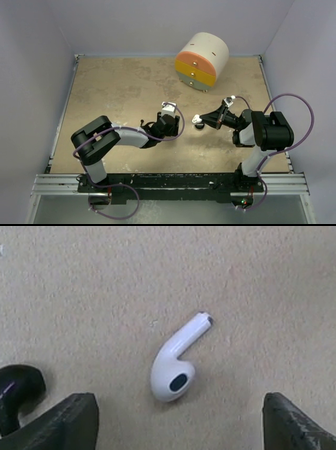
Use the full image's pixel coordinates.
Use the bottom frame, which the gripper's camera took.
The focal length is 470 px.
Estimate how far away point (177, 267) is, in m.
0.164
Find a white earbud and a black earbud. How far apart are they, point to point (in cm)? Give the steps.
White earbud: pixel (176, 358), depth ≈ 15.5 cm
Black earbud: pixel (16, 390), depth ≈ 13.9 cm
Gap across the image ≈ 4.8 cm
Depth gap = 15.5 - 13.9 = 1.6 cm
Straight-line distance = √(gap across the image² + depth gap²) = √(4.8² + 1.6²) = 5.1 cm
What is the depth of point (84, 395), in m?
0.138
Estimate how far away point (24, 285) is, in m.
0.154
